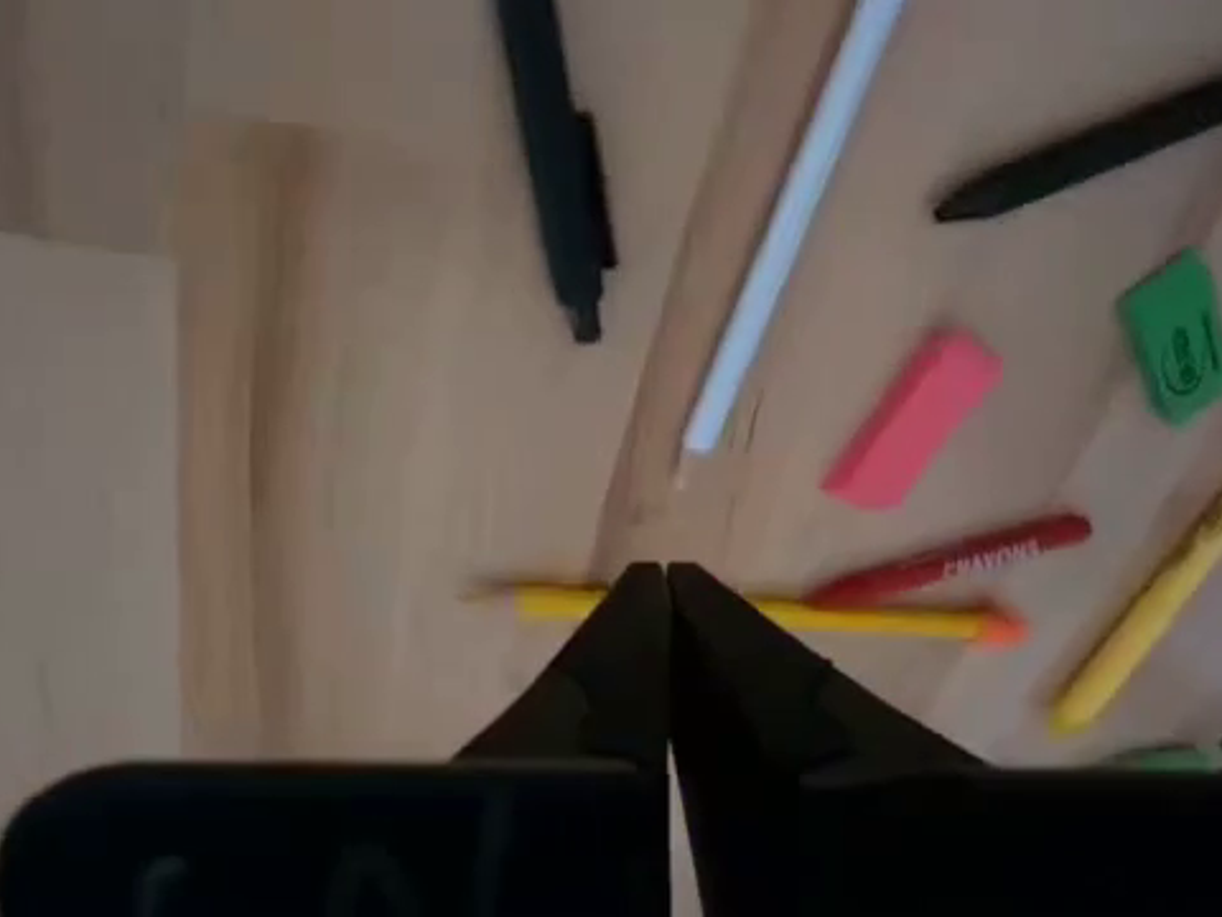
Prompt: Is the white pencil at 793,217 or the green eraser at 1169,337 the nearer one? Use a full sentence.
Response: Between the white pencil at 793,217 and the green eraser at 1169,337, the one closer to the camera is the white pencil.

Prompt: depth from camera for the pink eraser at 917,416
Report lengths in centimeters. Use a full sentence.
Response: The pink eraser at 917,416 appears at a camera distance of 20.3 centimeters.

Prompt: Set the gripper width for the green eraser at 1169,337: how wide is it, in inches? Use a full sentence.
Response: The breadth of the green eraser at 1169,337 is about 1.0 inches.

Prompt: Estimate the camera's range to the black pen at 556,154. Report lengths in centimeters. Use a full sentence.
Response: The z-distance from the camera to the black pen at 556,154 is 14.6 centimeters.

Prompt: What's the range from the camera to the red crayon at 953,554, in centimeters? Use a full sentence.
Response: Seen from the camera, the red crayon at 953,554 lies at a depth of 24.0 centimeters.

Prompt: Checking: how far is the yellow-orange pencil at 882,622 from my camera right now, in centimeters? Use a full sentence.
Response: From where the picture was taken, the yellow-orange pencil at 882,622 is about 23.8 centimeters away.

